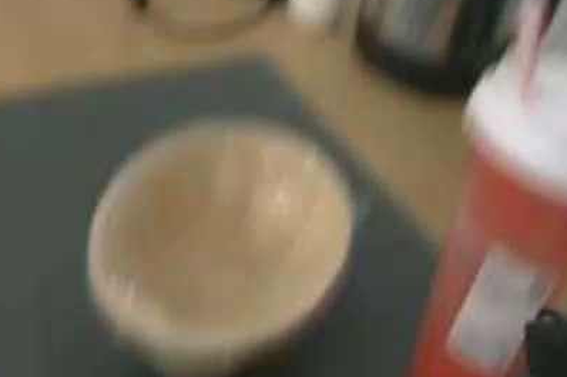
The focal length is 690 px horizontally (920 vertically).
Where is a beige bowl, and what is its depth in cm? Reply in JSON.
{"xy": [222, 225], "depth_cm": 53.2}
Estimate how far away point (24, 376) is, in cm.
44.6
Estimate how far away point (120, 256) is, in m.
0.46
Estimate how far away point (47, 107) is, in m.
0.64
